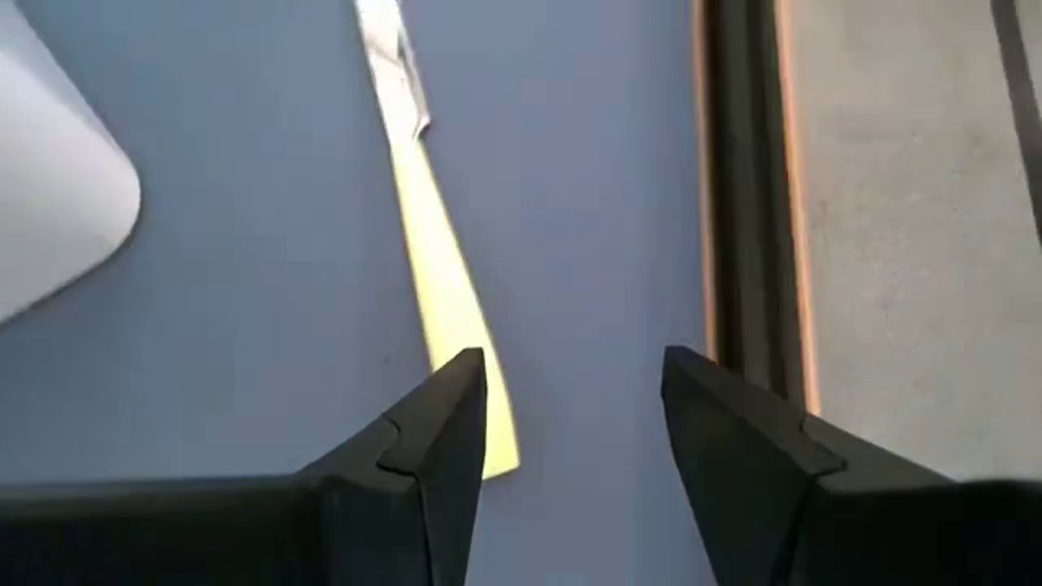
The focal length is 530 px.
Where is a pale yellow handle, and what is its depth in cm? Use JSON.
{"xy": [450, 308], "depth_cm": 16.0}
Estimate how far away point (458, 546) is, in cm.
8.1
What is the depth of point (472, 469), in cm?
8.9
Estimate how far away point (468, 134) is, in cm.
18.3
